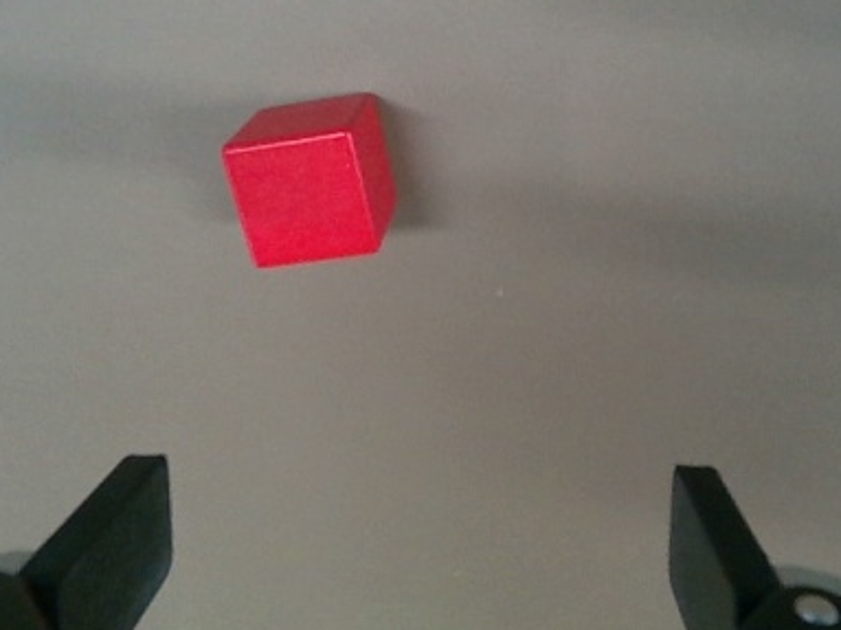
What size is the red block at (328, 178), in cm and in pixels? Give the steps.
Actual size ≈ 6.2 cm
Endpoints: (234, 194), (390, 168)
Size in the image = √((390 − 234)² + (194 − 168)²) = 158 px
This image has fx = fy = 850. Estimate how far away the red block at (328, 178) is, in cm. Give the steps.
Depth = focal length × actual size ÷ size in the image = 850 × 6.2 ÷ 158 = 33.4 cm
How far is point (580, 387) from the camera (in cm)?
39.1
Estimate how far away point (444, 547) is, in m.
0.431
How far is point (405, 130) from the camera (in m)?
0.352
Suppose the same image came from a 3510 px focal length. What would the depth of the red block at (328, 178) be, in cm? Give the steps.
Depth = focal length × actual size ÷ size in the image = 3510 × 6.2 ÷ 158 = 137.7 cm
